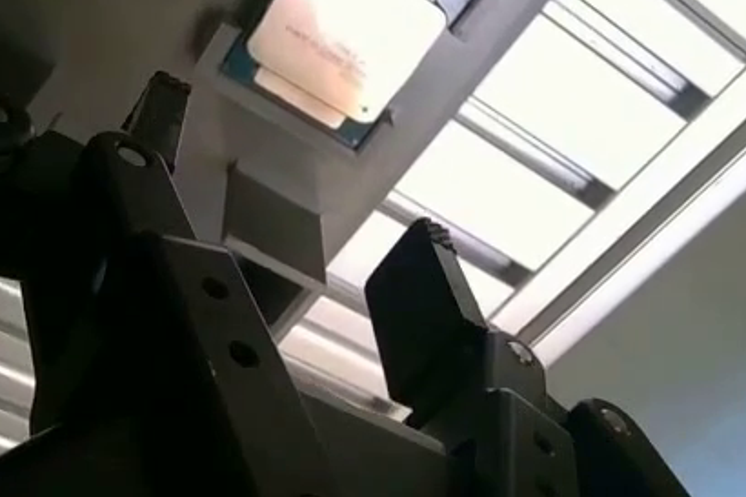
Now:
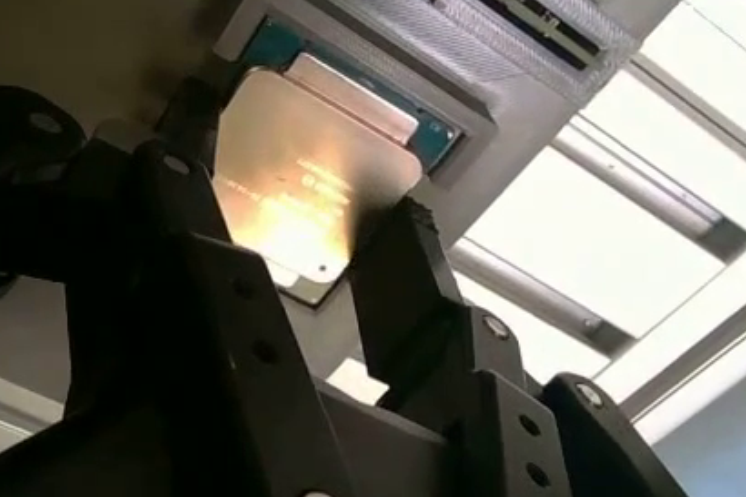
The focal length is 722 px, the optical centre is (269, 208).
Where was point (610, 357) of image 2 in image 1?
[594, 210]
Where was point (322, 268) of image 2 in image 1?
[365, 109]
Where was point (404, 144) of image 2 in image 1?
[432, 0]
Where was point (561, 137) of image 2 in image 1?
[552, 12]
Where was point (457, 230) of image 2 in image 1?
[468, 86]
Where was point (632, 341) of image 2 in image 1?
[612, 194]
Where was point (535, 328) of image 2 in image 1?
[534, 184]
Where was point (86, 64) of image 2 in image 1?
out of view
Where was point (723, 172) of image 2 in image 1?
[685, 41]
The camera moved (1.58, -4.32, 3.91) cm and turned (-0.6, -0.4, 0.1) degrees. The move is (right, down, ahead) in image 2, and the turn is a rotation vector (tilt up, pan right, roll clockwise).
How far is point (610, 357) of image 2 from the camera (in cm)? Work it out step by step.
In image 1: (594, 210)
Lens distortion: small
Without the rotation = (594, 210) rotated by (0.6, 0.4, -0.1) degrees = (600, 202)
Shift in y = 202 - 357 = -155 px
Pixels from centre = 202 - 208 = -6 px
Depth = (focal length × move down - pixels from centre × move ahead) / shift = (722 × (-4.32) - (-6) × 3.91) / (-155) = (-3119.04 - (-23.46)) / (-155) = -3095.58 / (-155) = 20.0 cm
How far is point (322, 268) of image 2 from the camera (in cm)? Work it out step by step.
In image 1: (365, 109)
Lens distortion: small
Without the rotation = (365, 109) rotated by (0.6, 0.4, -0.1) degrees = (370, 101)
Shift in y = 101 - 268 = -167 px
Pixels from centre = 101 - 208 = -107 px
Depth = (focal length × move down - pixels from centre × move ahead) / shift = (722 × (-4.32) - (-107) × 3.91) / (-167) = (-3119.04 - (-418.37)) / (-167) = -2700.67 / (-167) = 16.2 cm
